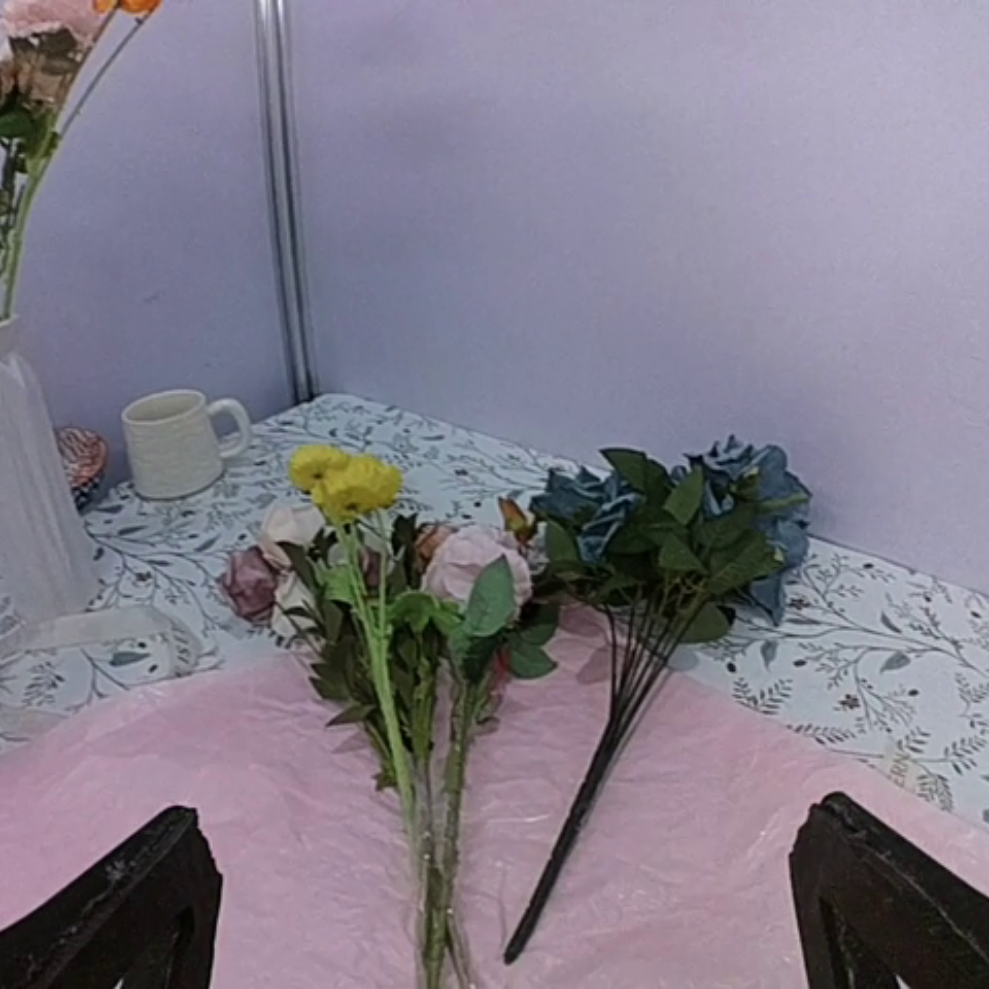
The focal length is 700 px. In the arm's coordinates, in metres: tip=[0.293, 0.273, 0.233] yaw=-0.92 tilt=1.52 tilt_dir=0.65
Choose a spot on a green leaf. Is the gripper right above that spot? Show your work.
Green leaf: at (489, 608)
Going straight down, the gripper lands: below the picture
Gap right in the picture ≈ -0.008 m
Gap up in the picture ≈ 0.281 m
Picture right, in the arm's axes = (cos(yaw), sin(yaw)) = (cos(-0.92), sin(-0.92)) = (0.606, -0.796)
Picture up, in the arm's axes = (-sin(yaw), cos(yaw)) = (0.796, 0.606)
Move = gap right × picture right + gap up × picture up = -0.008 × (0.606, -0.796) + 0.281 × (0.796, 0.606) = (0.219, 0.177) m
Target = tip + move = (0.293, 0.273) + (0.219, 0.177) = (0.512, 0.450) m
Length of the move = √(0.219² + 0.177²) = 0.282 m
Lined up (within 0.02 m)? 0.282 ≥ 0.02, so no
